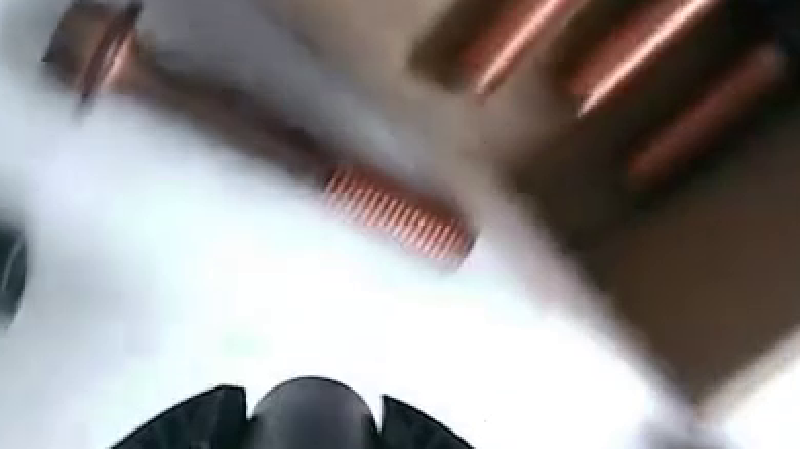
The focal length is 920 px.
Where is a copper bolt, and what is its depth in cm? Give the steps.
Location: (95, 56)
Opposite edges: (58, 28), (458, 213)
Size in the image = sqrt((458 - 58)^2 + (213 - 28)^2) = 441 px
Real size: about 7.3 cm
Distance from the camera = focal length * real size / size in the image = 920 * 7.3 / 441 = 15.2 cm
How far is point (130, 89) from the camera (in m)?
0.152
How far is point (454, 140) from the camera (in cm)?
16.7
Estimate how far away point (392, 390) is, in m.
0.177
